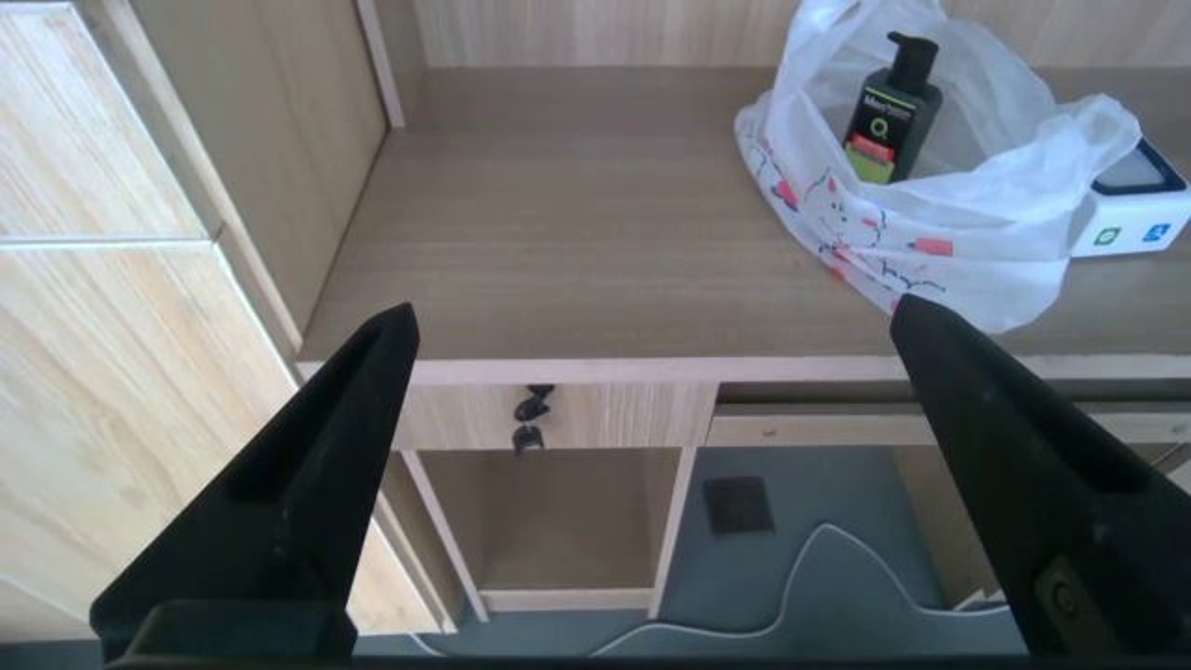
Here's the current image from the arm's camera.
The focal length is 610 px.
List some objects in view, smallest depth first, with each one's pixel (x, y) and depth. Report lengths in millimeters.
- white plastic bag: [977, 229]; 402 mm
- white box: [1139, 205]; 496 mm
- black pump bottle: [897, 107]; 520 mm

